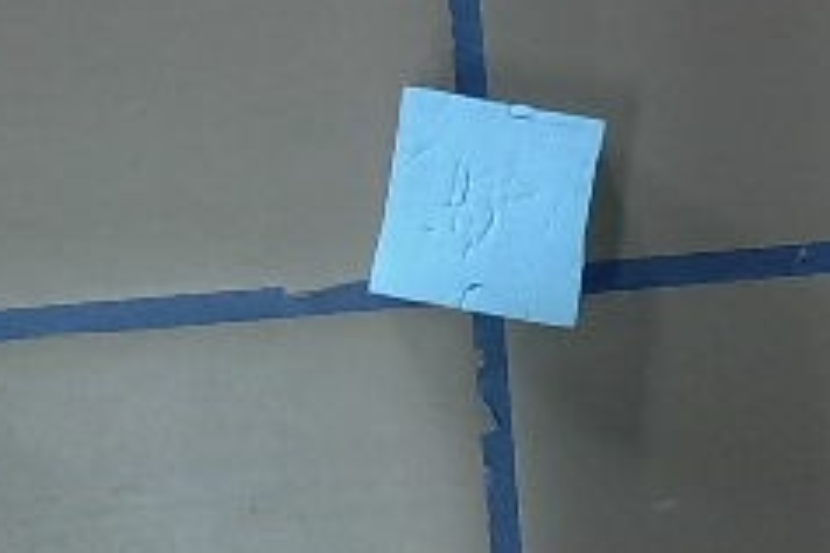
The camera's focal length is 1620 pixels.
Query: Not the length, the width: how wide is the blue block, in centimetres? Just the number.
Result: 5.5
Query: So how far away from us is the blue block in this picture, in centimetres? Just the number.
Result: 45.4
